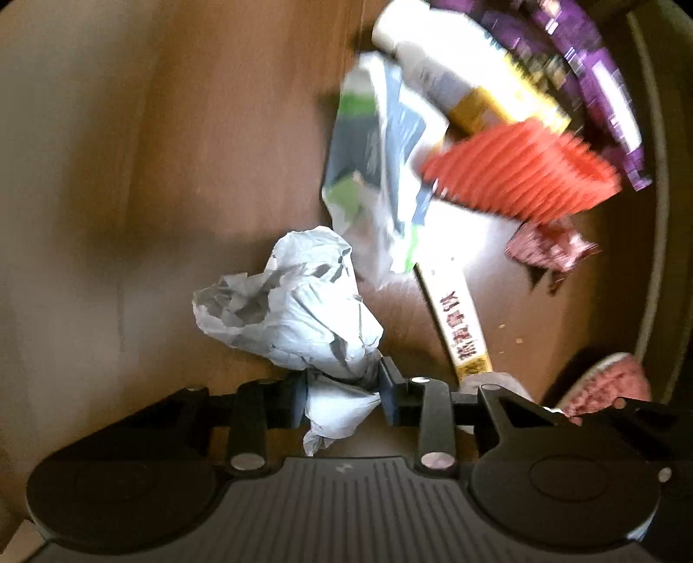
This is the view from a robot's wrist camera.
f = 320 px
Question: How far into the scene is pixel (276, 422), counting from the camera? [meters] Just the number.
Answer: 0.094

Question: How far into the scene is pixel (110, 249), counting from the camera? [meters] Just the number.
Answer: 0.181

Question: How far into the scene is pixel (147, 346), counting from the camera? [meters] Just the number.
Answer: 0.198

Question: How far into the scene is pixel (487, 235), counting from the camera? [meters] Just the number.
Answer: 0.207

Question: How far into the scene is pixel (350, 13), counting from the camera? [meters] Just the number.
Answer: 0.164

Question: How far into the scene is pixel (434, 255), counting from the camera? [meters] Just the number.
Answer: 0.201

